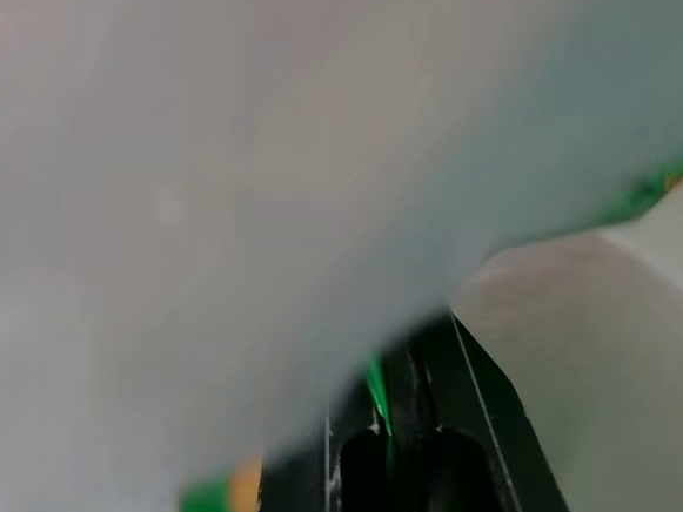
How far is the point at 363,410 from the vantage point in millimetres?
62

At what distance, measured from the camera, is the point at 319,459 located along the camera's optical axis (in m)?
0.06

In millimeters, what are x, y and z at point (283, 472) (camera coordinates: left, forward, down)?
(7, 56, 26)

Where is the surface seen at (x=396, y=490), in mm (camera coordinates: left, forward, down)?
(-8, 65, 32)

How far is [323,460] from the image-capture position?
0.184ft

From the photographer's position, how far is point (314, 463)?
58 millimetres

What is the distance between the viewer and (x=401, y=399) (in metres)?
0.07

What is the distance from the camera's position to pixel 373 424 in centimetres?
6.3

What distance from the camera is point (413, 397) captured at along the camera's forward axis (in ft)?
0.22

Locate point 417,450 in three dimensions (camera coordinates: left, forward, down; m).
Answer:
(-0.010, 0.064, 0.027)

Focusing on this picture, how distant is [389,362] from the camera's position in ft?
0.22

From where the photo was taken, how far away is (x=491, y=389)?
6.8 centimetres
